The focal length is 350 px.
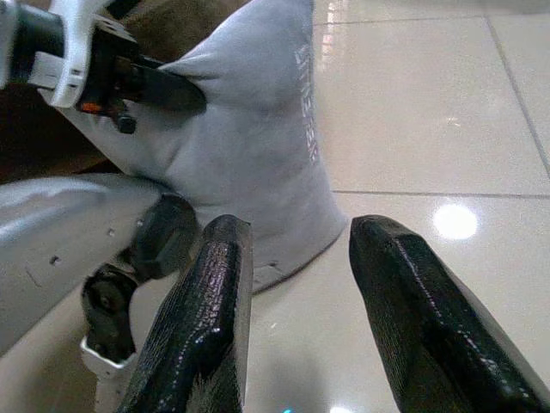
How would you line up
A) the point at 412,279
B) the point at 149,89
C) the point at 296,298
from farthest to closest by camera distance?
1. the point at 296,298
2. the point at 149,89
3. the point at 412,279

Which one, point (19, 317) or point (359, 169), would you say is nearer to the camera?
point (19, 317)

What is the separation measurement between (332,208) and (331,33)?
571 mm

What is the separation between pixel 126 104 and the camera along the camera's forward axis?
0.281 m

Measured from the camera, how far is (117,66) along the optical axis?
0.776 ft

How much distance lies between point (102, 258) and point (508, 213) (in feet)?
1.918

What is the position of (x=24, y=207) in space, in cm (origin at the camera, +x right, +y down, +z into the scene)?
(-15.3, 0.2, 21.2)

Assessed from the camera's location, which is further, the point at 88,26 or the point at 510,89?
the point at 510,89

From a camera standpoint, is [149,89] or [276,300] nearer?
[149,89]

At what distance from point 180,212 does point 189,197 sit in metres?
0.032

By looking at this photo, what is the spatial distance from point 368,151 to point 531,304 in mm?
348

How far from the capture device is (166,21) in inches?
14.10

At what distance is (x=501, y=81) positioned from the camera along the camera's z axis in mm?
721

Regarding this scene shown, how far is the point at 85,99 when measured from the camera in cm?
23.1

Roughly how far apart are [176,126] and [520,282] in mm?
504

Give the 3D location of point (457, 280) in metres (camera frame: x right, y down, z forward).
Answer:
(0.035, 0.015, 0.067)

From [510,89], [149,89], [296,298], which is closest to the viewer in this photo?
[149,89]

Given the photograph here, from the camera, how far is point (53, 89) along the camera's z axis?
8.57 inches

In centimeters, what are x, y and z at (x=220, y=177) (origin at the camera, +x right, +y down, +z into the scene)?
(-5.5, -2.7, 35.4)

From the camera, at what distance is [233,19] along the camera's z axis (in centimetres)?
30.2

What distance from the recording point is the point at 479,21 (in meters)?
0.829

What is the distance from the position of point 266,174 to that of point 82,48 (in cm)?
21.3

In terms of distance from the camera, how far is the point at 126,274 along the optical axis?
1.069 ft
